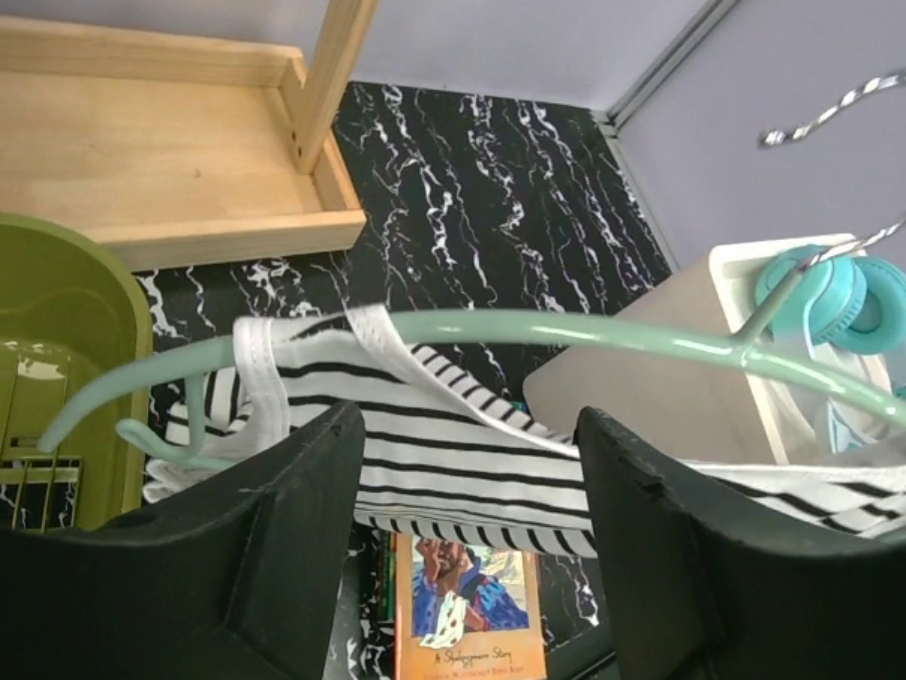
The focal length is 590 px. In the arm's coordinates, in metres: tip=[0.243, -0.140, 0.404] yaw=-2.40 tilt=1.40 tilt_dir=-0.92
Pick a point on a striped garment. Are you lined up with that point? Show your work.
Striped garment: at (460, 466)
Going straight down, the gripper lands at: (245, 580)
Error right in the image ~ 0.026 m
Error up in the image ~ 0.008 m
Image right, in the arm's axes = (cos(yaw), sin(yaw)) = (cos(-2.40), sin(-2.40)) = (-0.737, -0.675)
Image up, in the arm's axes = (-sin(yaw), cos(yaw)) = (0.675, -0.737)
Move = error right * image right + error up * image up = 0.026 * (-0.737, -0.675) + 0.008 * (0.675, -0.737) = (-0.014, -0.023) m
New position = tip + move = (0.243, -0.140) + (-0.014, -0.023) = (0.229, -0.163) m
Distance to move = sqrt((-0.014)**2 + (-0.023)**2) = 0.027 m
Lined up (within 0.02 m)? 0.027 >= 0.02, so no
